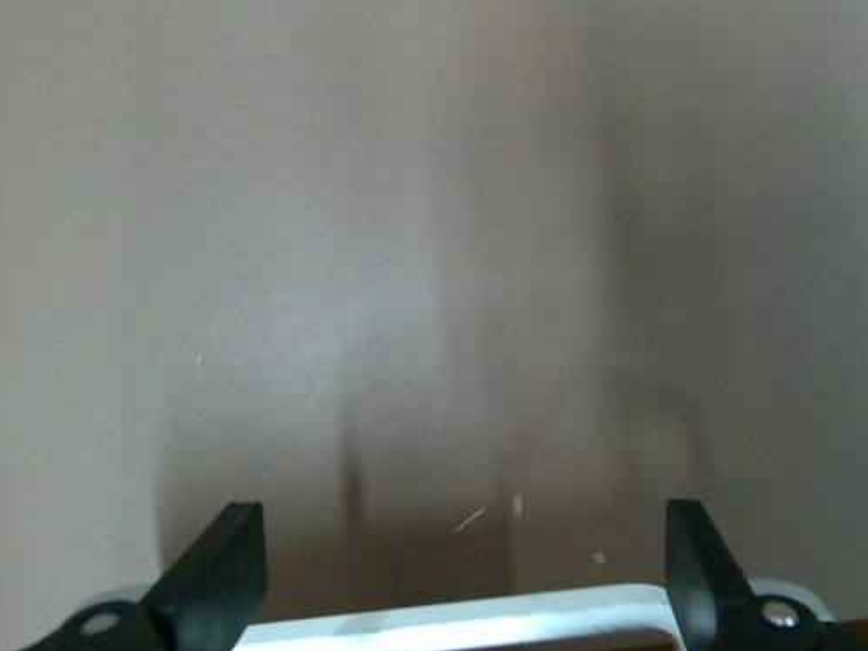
the handle at pixel x=468, y=632 depth along approach from the gripper tips (m): 0.037
up-down alignment to the handle at pixel x=468, y=632, tool frame (m; use signs: + is down): +0.054
